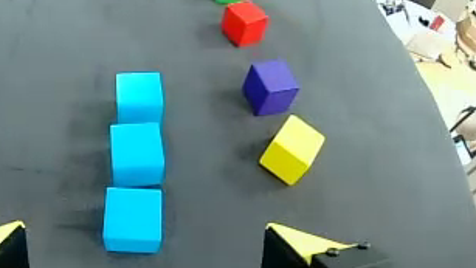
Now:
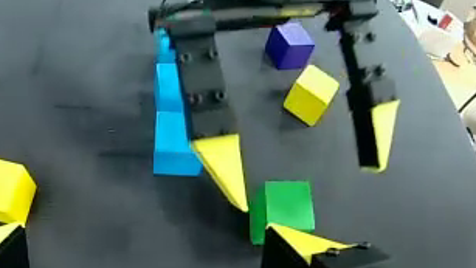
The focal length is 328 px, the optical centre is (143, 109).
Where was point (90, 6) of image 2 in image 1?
[52, 40]
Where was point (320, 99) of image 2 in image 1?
[303, 158]
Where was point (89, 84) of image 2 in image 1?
[45, 138]
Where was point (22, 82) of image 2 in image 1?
out of view
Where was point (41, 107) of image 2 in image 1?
out of view
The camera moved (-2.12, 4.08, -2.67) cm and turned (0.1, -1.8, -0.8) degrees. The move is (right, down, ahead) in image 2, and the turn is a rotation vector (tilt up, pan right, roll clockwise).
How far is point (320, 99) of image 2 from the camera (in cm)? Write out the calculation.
Same point in image 1: (303, 158)
Lens distortion: too large to triangulate
Depth by eye ≈ 21.7 cm
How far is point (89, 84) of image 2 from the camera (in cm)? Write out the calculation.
Same point in image 1: (45, 138)
Lens distortion: small
Without the rotation = (45, 138) rotated by (-0.1, 1.8, 0.8) degrees = (56, 137)
Parallax in y = 137 - 84 = 53 px
Pixels from centre = 137 - 109 = 28 px
Depth = (focal length × move down - pixels from centre × move ahead) / parallax = (328 × 4.08 - 28 × (-2.67)) / 53 = (1338.24 - (-74.76)) / 53 = 1413 / 53 = 26.7 cm
